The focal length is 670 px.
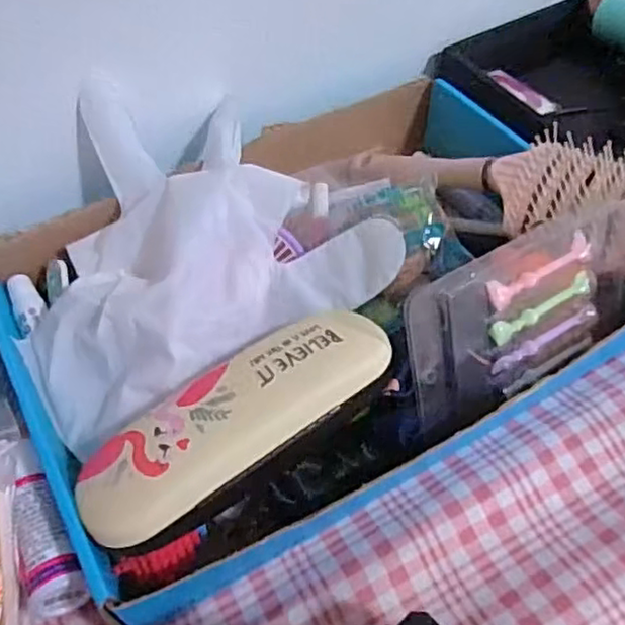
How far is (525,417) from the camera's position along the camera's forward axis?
366 mm

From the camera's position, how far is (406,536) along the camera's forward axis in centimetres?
32.1

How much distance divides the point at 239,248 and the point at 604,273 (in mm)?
196

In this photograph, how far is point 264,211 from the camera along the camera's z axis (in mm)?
355

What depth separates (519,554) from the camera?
32.4 centimetres

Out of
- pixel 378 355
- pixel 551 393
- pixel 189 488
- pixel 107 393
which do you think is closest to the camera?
pixel 189 488

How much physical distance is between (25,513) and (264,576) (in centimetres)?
11.5

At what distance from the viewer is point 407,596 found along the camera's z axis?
12.31 inches

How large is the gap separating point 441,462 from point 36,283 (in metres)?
0.253

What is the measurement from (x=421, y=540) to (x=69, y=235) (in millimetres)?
260

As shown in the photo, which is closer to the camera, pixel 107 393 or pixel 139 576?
pixel 139 576

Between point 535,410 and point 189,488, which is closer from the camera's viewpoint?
point 189,488

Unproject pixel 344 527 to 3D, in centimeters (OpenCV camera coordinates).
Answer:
(1.6, 10.7, 33.3)

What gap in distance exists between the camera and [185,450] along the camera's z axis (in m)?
0.278

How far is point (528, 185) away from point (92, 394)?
0.265 m

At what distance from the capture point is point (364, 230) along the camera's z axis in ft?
1.132

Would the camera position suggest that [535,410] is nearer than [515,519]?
No

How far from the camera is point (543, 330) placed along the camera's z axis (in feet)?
1.129

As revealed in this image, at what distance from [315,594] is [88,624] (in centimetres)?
10.6

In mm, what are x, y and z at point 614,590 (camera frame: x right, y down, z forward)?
(137, 126, 307)

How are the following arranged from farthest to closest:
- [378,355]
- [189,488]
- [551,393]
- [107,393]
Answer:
[551,393], [107,393], [378,355], [189,488]

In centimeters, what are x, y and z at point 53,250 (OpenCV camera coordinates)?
(-15.3, -3.7, 39.0)

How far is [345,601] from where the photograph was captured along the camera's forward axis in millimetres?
305
